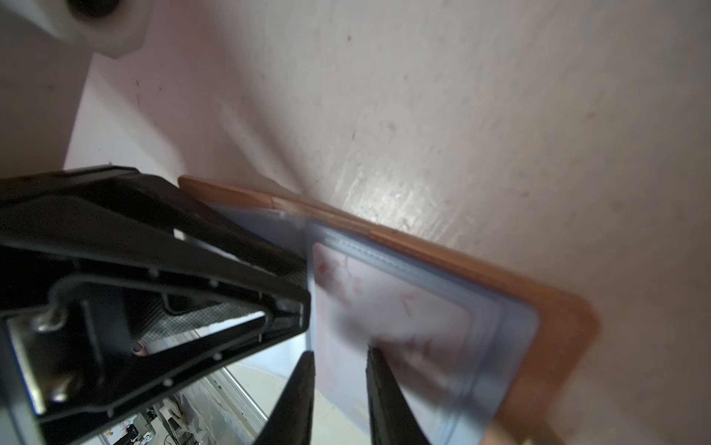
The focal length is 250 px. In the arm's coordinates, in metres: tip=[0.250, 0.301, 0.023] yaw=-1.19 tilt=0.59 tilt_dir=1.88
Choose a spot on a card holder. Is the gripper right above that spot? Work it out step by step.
Card holder: at (557, 328)
Going straight down, the gripper lands at: (359, 343)
Gap right in the image ~ 0.055 m
Gap up in the image ~ 0.036 m
Image right, in the arm's axes = (cos(yaw), sin(yaw)) = (cos(-1.19), sin(-1.19)) = (0.372, -0.928)
Image up, in the arm's axes = (-sin(yaw), cos(yaw)) = (0.928, 0.372)
Move = gap right * image right + gap up * image up = 0.055 * (0.372, -0.928) + 0.036 * (0.928, 0.372) = (0.054, -0.038) m
New position = tip + move = (0.250, 0.301) + (0.054, -0.038) = (0.304, 0.263) m
Distance to move = sqrt(0.054**2 + (-0.038)**2) = 0.066 m
Lined up (within 0.02 m)? 0.066 >= 0.02, so no
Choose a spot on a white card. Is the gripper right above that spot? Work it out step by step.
White card: at (396, 307)
Going straight down, the gripper lands at: (359, 343)
Gap right in the image ~ 0.013 m
Gap up in the image ~ 0.025 m
Image right, in the arm's axes = (cos(yaw), sin(yaw)) = (cos(-1.19), sin(-1.19)) = (0.372, -0.928)
Image up, in the arm's axes = (-sin(yaw), cos(yaw)) = (0.928, 0.372)
Move = gap right * image right + gap up * image up = 0.013 * (0.372, -0.928) + 0.025 * (0.928, 0.372) = (0.028, -0.003) m
New position = tip + move = (0.250, 0.301) + (0.028, -0.003) = (0.278, 0.298) m
Distance to move = sqrt(0.028**2 + (-0.003)**2) = 0.028 m
Lined up (within 0.02 m)? 0.028 >= 0.02, so no
